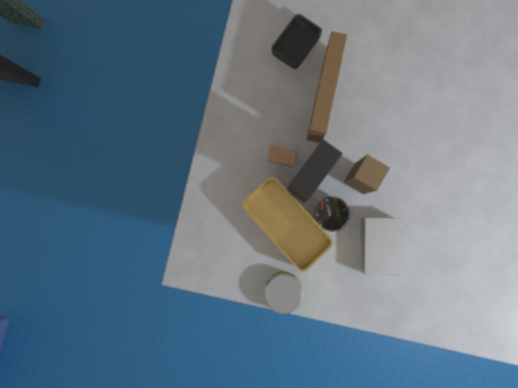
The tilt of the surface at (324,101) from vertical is 90°.
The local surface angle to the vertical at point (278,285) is 90°.
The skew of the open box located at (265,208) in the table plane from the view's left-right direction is 48°.
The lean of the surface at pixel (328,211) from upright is 90°.
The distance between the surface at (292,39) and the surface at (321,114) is 0.242 m.
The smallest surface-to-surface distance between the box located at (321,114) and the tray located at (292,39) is 0.032 m.
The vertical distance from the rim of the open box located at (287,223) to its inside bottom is 0.050 m.
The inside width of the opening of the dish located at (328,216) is 0.071 m.
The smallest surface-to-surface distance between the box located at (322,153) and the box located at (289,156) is 0.020 m.
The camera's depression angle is 85°.
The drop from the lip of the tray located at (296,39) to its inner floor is 0.016 m.
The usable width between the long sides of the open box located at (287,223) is 0.087 m.
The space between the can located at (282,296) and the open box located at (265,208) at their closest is 0.019 m.
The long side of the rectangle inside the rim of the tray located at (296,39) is 0.101 m.
